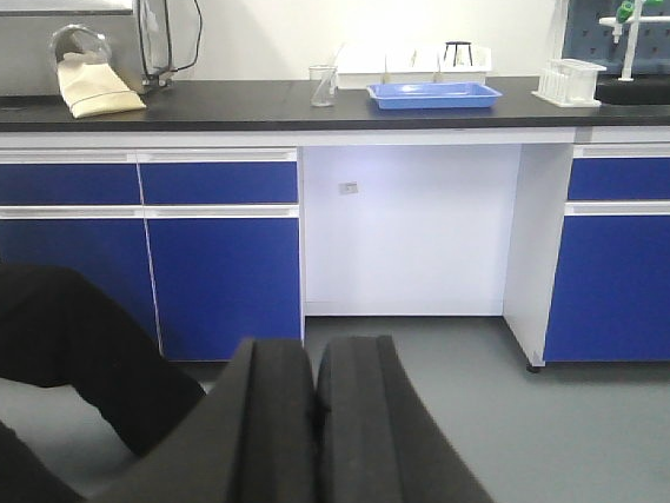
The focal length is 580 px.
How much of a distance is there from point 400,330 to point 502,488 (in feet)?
2.230

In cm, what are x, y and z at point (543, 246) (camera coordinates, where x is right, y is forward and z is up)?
(56.0, 159.2, 1.3)

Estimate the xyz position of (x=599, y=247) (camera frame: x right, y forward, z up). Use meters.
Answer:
(0.668, 1.503, 0.010)

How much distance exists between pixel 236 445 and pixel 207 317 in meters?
1.534

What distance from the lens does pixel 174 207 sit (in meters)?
1.446

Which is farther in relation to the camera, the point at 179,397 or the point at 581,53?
the point at 581,53

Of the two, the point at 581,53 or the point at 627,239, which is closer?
the point at 627,239

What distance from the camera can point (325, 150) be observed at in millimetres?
1752

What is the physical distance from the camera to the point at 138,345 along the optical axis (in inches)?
45.59

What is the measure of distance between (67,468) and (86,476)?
0.060 meters

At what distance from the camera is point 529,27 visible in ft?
6.404

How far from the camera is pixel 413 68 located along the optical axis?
5.745 ft

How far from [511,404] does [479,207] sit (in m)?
0.592

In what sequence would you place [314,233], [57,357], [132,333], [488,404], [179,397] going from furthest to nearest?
[314,233]
[488,404]
[179,397]
[132,333]
[57,357]

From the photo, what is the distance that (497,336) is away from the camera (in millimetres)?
1898

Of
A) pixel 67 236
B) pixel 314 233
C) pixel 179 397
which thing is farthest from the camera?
pixel 314 233

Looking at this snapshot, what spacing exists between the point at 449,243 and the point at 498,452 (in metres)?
0.674

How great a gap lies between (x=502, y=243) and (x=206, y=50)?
118.6 centimetres

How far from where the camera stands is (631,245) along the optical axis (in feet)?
4.929

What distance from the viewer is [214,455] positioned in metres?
0.077

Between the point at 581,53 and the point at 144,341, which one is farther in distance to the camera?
the point at 581,53

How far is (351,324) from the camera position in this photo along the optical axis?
195.3 cm

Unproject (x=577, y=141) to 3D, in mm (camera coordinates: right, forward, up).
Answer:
(571, 1391, 259)
